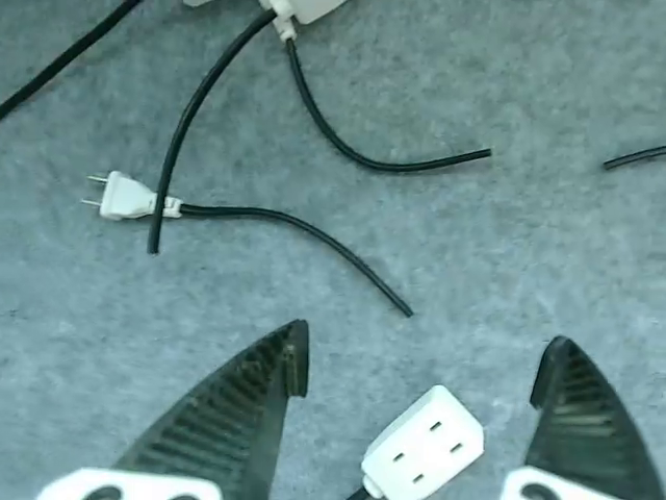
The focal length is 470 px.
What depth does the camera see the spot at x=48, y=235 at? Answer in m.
0.264 m
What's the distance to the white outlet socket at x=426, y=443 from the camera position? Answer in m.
0.196 m
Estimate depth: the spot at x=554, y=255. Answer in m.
0.203 m
